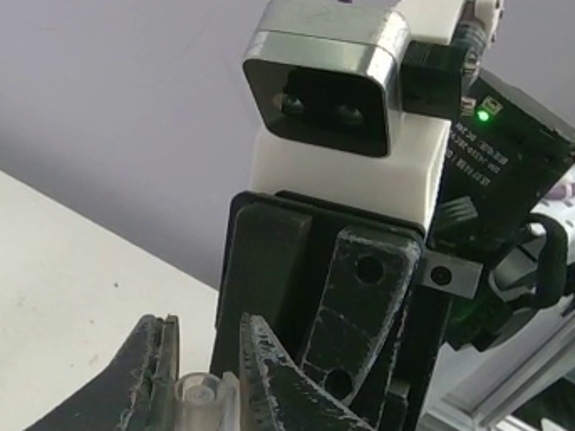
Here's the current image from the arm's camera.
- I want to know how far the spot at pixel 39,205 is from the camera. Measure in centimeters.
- 75.6 cm.
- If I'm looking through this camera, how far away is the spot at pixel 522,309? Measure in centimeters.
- 31.9 cm.
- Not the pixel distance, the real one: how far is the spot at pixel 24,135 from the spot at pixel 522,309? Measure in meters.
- 0.656 m.
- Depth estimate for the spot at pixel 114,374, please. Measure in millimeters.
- 101 mm.
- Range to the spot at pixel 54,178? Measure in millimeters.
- 808 mm.
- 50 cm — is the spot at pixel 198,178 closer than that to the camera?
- No.
